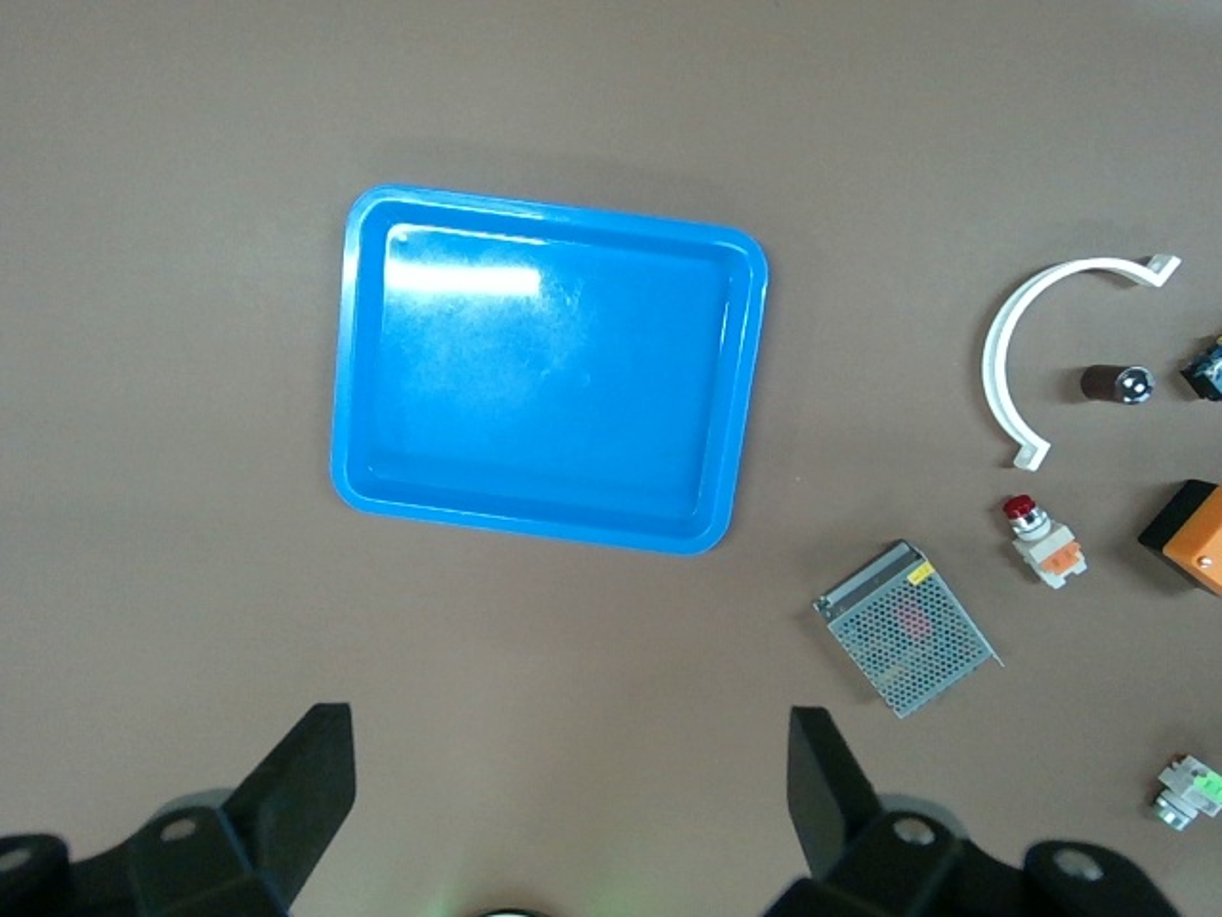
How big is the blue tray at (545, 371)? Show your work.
True size ≈ 33.3 cm
Edges: (339, 343), (748, 396)
Apparent size = sqrt((748 - 339)^2 + (396 - 343)^2) = 412 px
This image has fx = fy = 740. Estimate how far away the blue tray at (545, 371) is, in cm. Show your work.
Depth = focal length * true size / apparent size = 740 * 33.3 / 412 = 59.8 cm
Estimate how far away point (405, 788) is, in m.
0.691
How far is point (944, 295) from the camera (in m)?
0.606
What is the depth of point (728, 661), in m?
0.664
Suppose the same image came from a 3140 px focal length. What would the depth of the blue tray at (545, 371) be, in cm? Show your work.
Depth = focal length * true size / apparent size = 3140 * 33.3 / 412 = 253.8 cm
